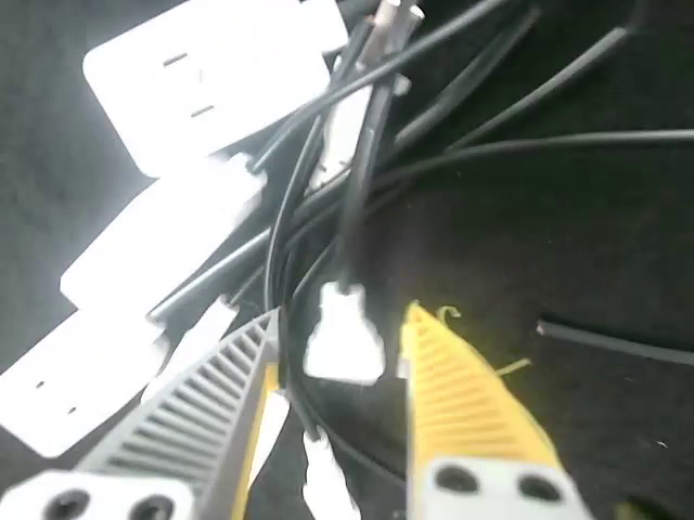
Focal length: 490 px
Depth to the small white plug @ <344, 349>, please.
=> Roughly 13.8 cm from the viewpoint.
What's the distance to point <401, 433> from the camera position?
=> The depth is 17.4 cm.
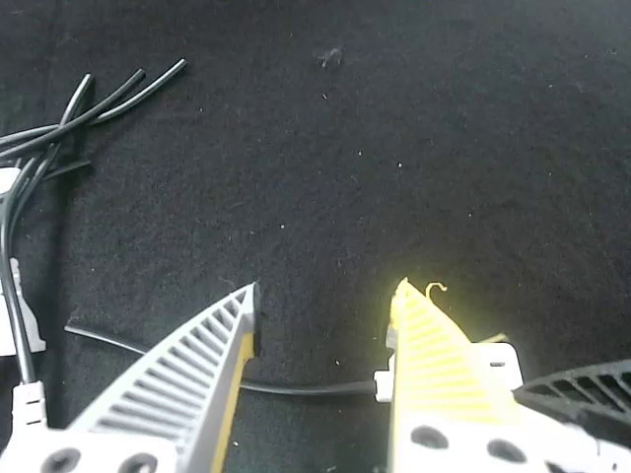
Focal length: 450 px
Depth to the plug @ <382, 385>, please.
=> Roughly 18.6 cm from the viewpoint.
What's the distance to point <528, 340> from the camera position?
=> The depth is 20.4 cm.
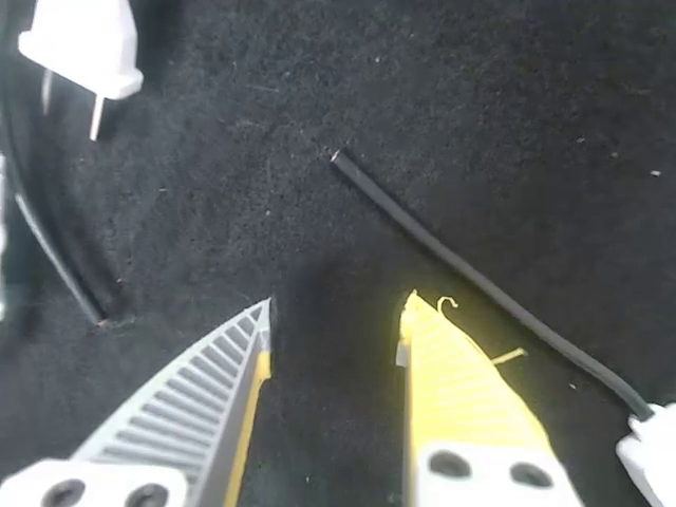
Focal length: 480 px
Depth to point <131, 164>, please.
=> Roughly 12.6 cm from the viewpoint.
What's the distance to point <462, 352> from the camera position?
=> The depth is 10.4 cm.
